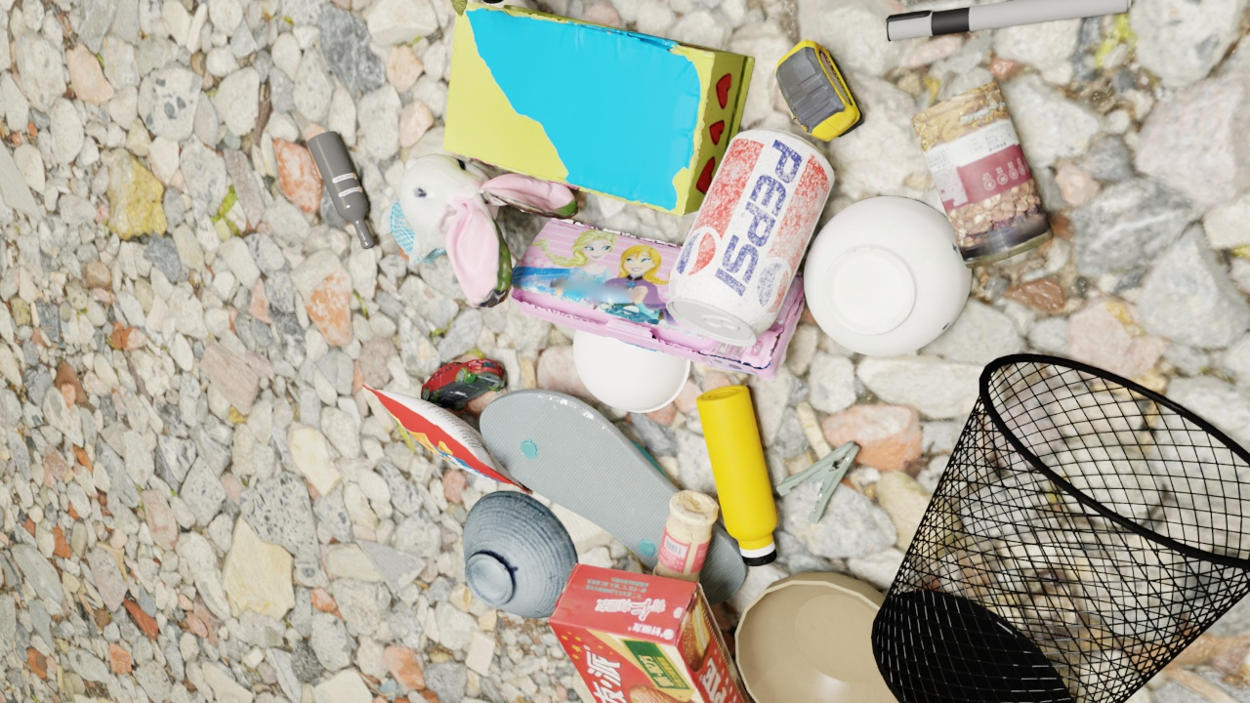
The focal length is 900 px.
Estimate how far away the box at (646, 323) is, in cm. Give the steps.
Endpoints: (518, 260), (793, 332)
Physical span ≈ 22.1 cm
Span in the image = √((793 - 518)² + (332 - 260)²) = 284 px
Depth = focal length · physical span / span in the image = 900 · 22.1 / 284 = 70.0 cm
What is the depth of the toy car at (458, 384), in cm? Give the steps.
Endpoints: (426, 401), (499, 363)
Physical span ≈ 7.7 cm
Span in the image = √((499 - 426)² + (401 - 363)²) = 82 px
Depth = focal length · physical span / span in the image = 900 · 7.7 / 82 = 84.5 cm
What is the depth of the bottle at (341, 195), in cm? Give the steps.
Endpoints: (320, 133), (369, 248)
Physical span ≈ 12.0 cm
Span in the image = √((369 - 320)² + (248 - 133)²) = 125 px
Depth = focal length · physical span / span in the image = 900 · 12.0 / 125 = 86.4 cm
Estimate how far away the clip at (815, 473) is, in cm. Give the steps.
Endpoints: (778, 493), (859, 446)
Physical span ≈ 7.3 cm
Span in the image = √((859 - 778)² + (493 - 446)²) = 94 px
Depth = focal length · physical span / span in the image = 900 · 7.3 / 94 = 69.9 cm
